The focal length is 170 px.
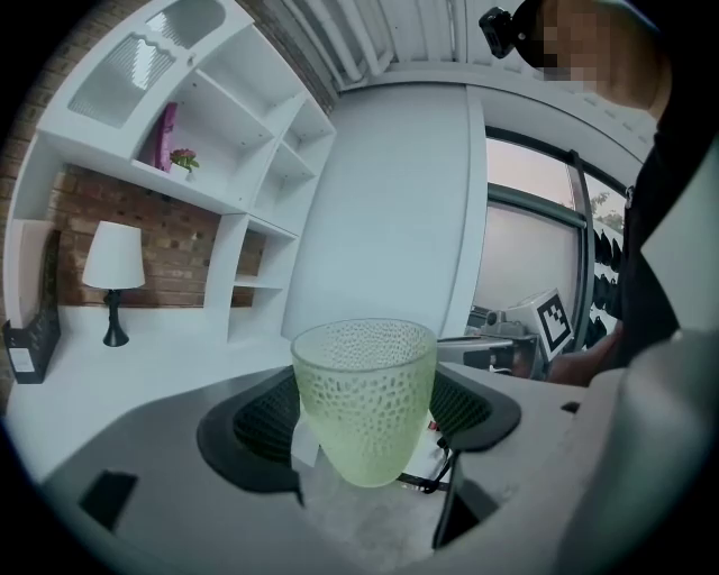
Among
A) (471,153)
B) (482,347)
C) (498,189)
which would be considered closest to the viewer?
(482,347)

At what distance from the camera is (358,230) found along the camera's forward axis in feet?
2.742

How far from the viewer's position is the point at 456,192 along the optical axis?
0.700 metres

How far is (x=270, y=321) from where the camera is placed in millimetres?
775

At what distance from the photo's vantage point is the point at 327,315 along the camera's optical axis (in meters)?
0.859

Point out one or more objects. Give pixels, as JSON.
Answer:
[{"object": "pale green dimpled glass cup", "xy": [365, 382]}]

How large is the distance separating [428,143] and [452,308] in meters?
0.902

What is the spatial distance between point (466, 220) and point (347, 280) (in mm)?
632

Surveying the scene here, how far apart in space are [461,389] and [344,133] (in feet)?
4.561

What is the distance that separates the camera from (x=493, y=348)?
0.140 m

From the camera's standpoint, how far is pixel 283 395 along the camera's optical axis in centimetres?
6.4

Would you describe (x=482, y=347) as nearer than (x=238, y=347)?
Yes

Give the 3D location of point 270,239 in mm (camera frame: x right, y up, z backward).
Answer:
(-478, 241, -810)

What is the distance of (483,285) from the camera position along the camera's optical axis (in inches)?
35.22

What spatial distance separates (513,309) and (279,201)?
103.5 centimetres

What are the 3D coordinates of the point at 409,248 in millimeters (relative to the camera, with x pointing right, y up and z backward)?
(221, 171, -756)

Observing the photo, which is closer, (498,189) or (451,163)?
(451,163)

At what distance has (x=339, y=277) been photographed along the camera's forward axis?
85.1 centimetres
